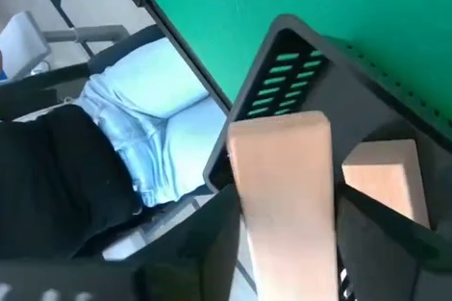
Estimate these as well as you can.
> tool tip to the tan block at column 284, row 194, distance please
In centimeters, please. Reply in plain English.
Measured from the fingertips, the tan block at column 284, row 194 is 1.6 centimeters away.
